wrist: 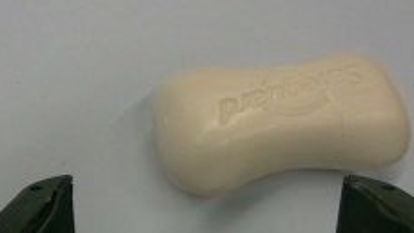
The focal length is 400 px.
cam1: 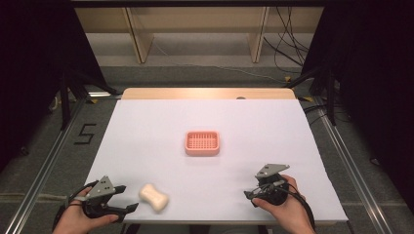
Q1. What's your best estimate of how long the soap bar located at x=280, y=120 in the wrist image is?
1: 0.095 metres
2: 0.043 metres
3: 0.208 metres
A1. 1

